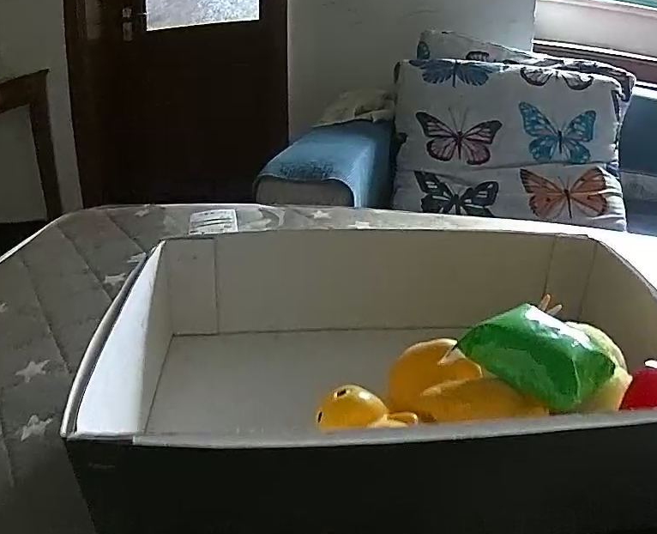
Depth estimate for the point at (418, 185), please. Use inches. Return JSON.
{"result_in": 63.4}

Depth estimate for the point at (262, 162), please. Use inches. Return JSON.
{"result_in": 91.2}

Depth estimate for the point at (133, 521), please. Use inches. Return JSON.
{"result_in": 8.6}

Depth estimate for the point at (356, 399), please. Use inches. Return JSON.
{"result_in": 10.8}

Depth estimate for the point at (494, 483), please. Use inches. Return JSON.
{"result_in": 8.5}

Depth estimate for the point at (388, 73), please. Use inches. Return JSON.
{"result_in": 76.9}

